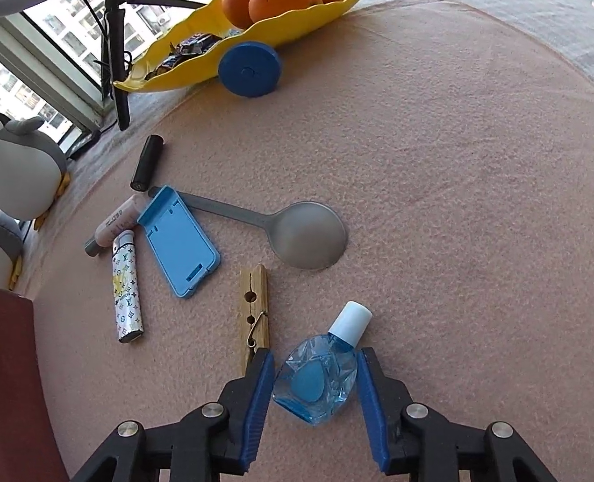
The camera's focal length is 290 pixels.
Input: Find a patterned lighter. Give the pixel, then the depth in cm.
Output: (125,284), 17.1 centimeters
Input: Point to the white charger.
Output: Not in frame.
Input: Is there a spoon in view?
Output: Yes.
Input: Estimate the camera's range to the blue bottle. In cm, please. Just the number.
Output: 10.9
